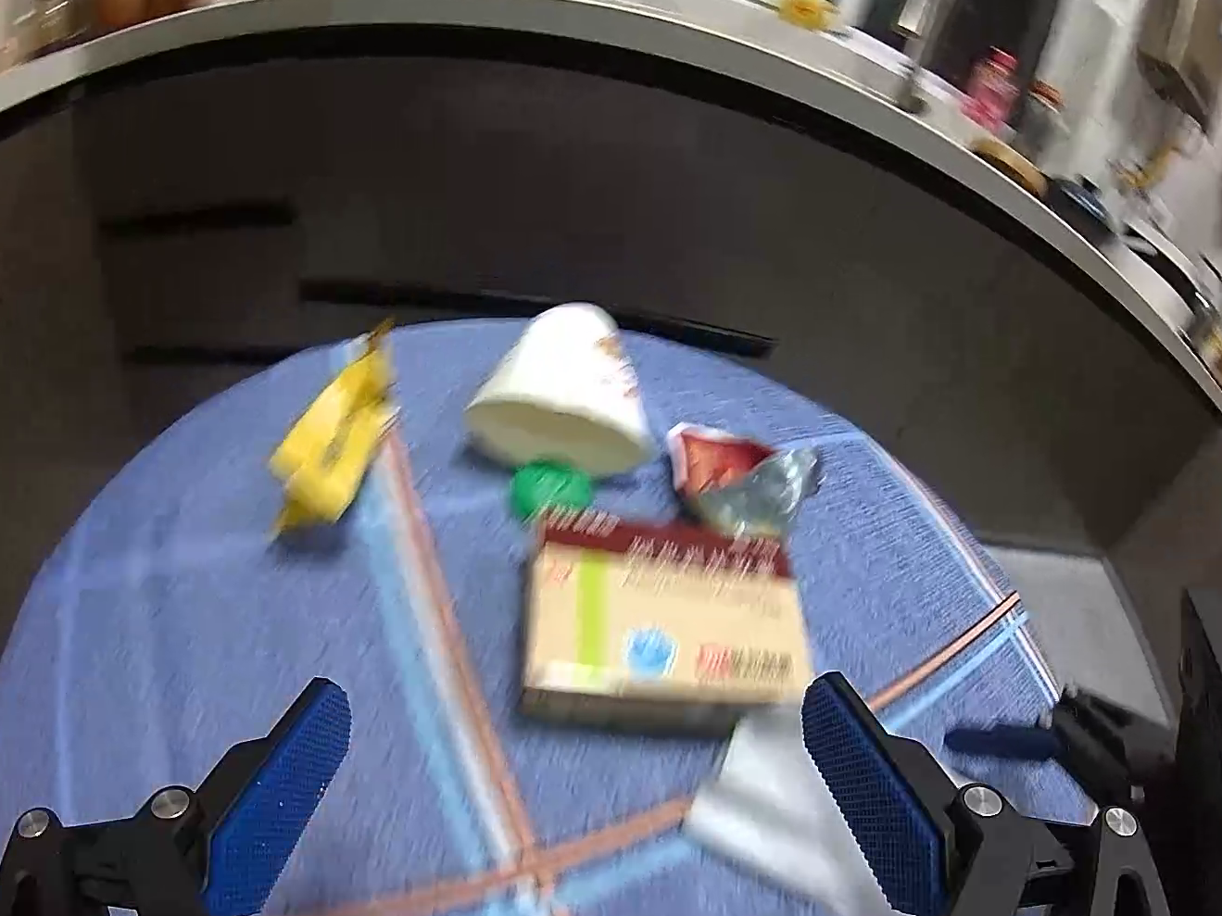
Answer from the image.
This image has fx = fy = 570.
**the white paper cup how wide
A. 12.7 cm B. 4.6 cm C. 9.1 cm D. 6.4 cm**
C. 9.1 cm

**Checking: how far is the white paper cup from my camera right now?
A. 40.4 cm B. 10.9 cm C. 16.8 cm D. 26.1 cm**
D. 26.1 cm

